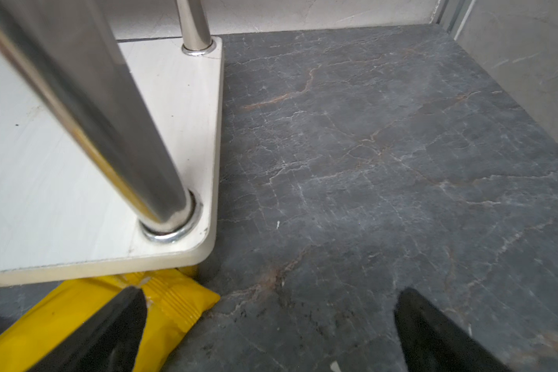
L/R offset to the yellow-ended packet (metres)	left: 0.048
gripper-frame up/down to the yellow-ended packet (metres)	down: 0.043
